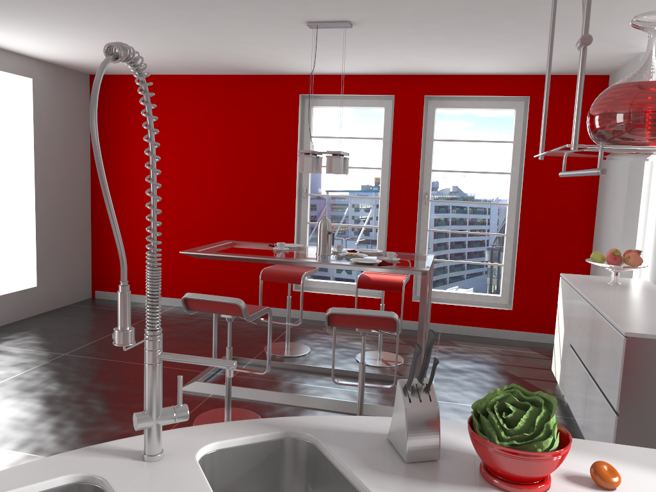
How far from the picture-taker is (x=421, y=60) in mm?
4989

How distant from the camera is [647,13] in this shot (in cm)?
109

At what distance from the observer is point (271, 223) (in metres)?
6.19

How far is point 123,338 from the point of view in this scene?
1173 mm

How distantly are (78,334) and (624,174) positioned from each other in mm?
4977

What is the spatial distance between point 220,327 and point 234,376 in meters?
1.41

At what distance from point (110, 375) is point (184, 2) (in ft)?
8.88

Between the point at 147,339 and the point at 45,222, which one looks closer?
the point at 147,339

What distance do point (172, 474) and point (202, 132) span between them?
538 centimetres

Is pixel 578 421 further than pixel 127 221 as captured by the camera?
No

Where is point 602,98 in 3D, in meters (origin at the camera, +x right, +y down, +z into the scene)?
(0.54, -0.29, 1.12)

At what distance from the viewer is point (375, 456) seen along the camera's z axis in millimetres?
1393

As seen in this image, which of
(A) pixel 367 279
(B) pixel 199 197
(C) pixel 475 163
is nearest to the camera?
(A) pixel 367 279

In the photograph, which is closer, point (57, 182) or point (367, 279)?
point (367, 279)

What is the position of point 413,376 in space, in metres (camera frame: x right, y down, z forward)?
(0.20, 0.31, 1.36)

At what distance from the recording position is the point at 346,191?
6.09 metres

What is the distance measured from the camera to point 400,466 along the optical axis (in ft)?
4.44

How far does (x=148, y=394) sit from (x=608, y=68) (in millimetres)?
5070

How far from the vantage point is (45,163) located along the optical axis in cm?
590

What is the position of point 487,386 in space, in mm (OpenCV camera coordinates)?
(1233, 1085, 4382)

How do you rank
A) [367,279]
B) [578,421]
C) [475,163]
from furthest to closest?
[475,163]
[367,279]
[578,421]

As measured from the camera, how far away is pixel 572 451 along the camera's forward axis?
4.80 ft

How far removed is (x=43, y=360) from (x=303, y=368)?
6.86ft
